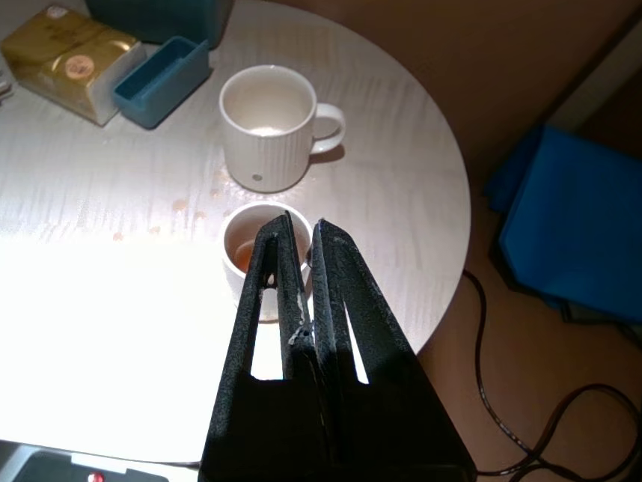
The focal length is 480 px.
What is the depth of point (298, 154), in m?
0.472
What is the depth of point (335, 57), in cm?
62.6
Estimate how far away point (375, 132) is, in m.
0.564
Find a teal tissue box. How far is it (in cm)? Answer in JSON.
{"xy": [157, 9], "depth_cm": 58.3}
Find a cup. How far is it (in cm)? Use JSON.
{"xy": [270, 106], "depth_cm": 51.4}
